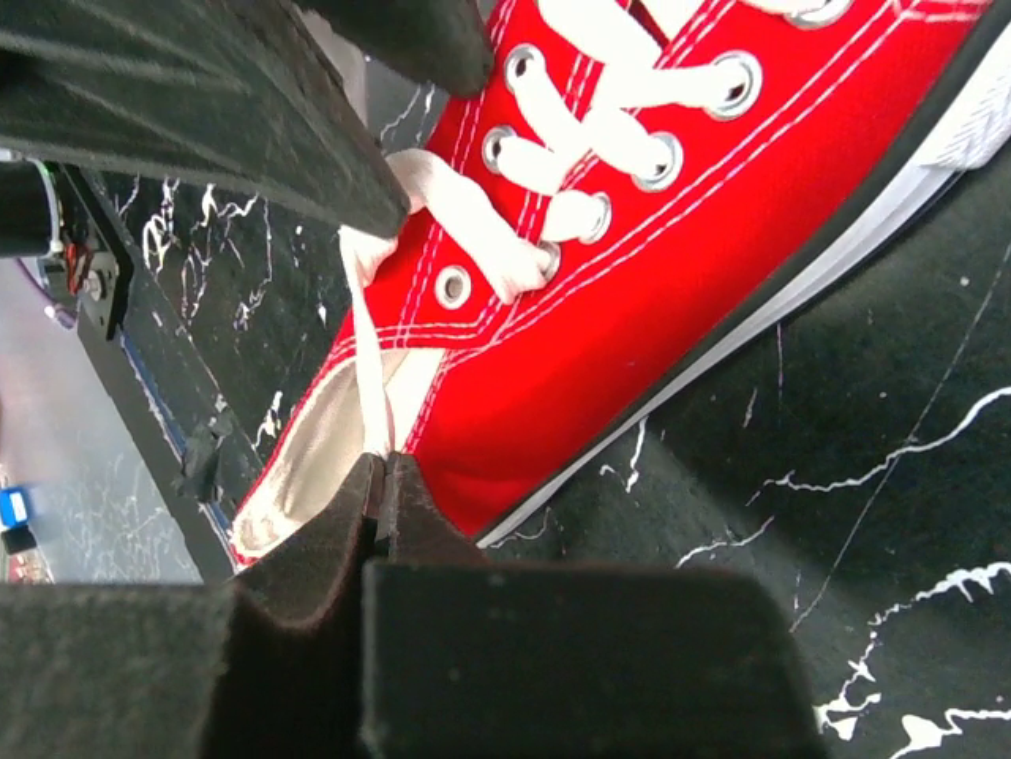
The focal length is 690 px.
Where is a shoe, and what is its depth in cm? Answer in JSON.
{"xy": [697, 149], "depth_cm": 11.3}
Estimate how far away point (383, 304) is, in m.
0.161
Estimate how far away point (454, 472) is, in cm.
16.1
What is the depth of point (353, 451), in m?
0.185
